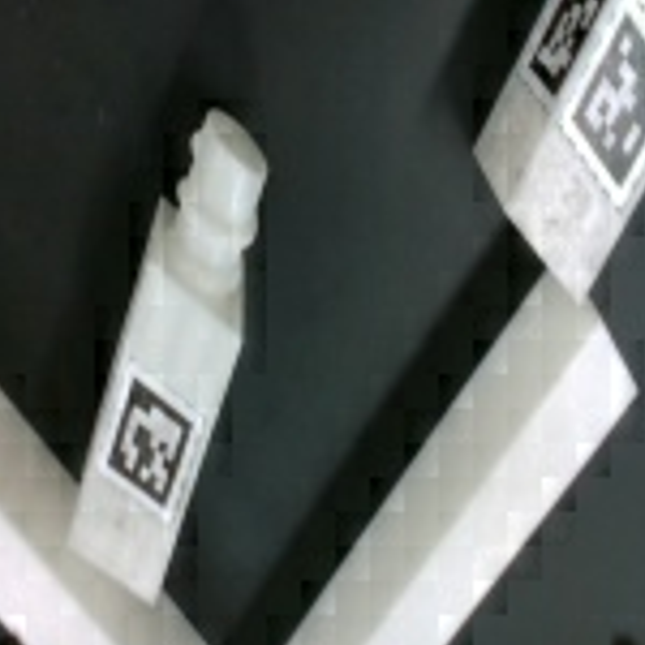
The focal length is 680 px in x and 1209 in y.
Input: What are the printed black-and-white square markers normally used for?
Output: Camera-based position tracking
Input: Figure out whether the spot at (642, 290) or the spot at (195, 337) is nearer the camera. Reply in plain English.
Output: That would be the spot at (195, 337).
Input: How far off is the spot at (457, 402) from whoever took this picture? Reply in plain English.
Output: Roughly 24.1 cm from the viewpoint.
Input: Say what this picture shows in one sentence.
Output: It shows pale blocky parts, some with square coded markers, and plain white bars on a dark surface.
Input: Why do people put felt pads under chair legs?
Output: They help keep the floor from getting scratched and make the chair quieter to move.
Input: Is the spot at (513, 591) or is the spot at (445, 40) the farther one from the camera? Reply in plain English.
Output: That would be the spot at (513, 591).
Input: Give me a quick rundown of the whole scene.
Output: A white square-sided piece with a threaded-looking end lies on a dark surface, with a black-and-white square marker on its side. Another pale block with markers is at the upper right. Long plain white bars run along the lower left and lower right.
